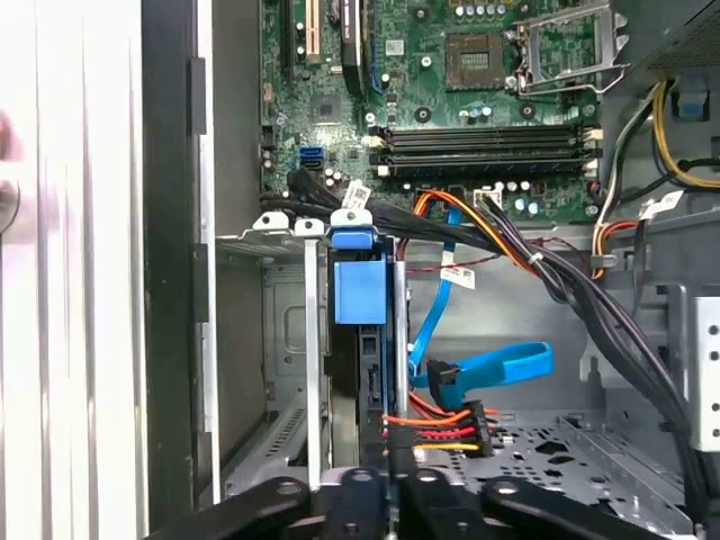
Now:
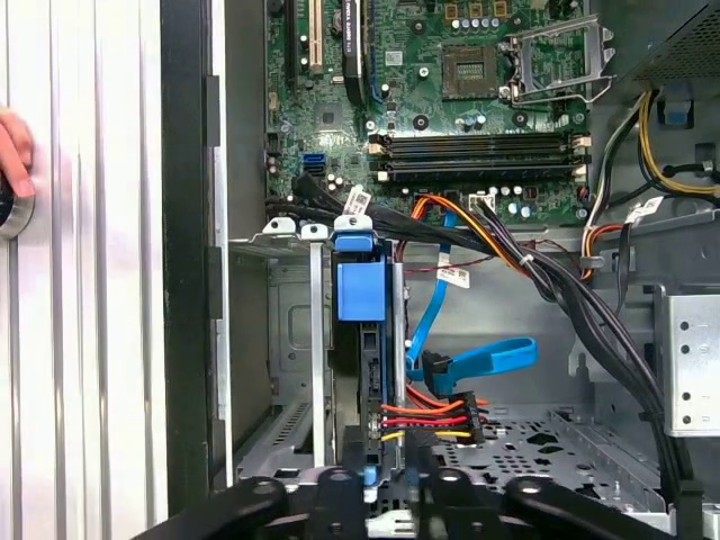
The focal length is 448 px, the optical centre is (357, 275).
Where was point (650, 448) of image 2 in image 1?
[671, 460]
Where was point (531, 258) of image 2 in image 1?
[540, 256]
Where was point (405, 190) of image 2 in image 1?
[407, 186]
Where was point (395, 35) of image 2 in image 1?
[396, 23]
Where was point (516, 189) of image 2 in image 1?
[524, 184]
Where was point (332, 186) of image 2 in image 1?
[330, 181]
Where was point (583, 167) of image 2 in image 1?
[594, 161]
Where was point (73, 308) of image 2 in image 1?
[60, 310]
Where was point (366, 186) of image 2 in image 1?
[365, 181]
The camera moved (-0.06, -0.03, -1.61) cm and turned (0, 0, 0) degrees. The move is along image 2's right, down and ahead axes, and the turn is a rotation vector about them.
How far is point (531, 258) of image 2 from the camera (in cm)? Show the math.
Same point in image 1: (540, 256)
Lens distortion: small
Corrected for the turn = (540, 256) rotated by (0, 0, 0) degrees = (540, 256)
Parallax in x = 540 - 531 = 9 px, too small to triangulate
Estimated depth ≈ 28.1 cm
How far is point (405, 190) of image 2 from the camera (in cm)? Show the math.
Same point in image 1: (407, 186)
Lens distortion: small
Corrected for the turn = (407, 186) rotated by (0, 0, 0) degrees = (407, 186)
Parallax in y = 186 - 190 = -4 px, too small to triangulate
Estimated depth ≈ 33.1 cm
